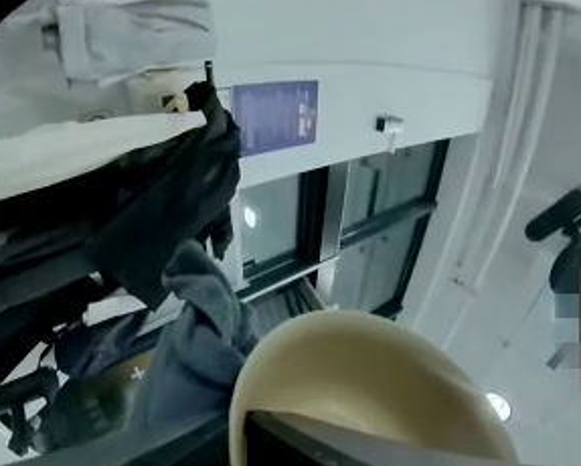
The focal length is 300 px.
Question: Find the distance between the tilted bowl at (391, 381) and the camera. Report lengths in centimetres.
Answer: I'd say 13.5 cm.

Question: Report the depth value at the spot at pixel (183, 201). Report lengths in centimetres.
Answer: Looks like 76.4 cm.

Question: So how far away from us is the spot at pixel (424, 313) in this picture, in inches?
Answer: I'd say 166.6 in.

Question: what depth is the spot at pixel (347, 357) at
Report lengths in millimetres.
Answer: Looks like 133 mm.

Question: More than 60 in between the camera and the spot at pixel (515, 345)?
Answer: Yep.

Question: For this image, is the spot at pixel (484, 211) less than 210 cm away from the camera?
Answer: Nope.

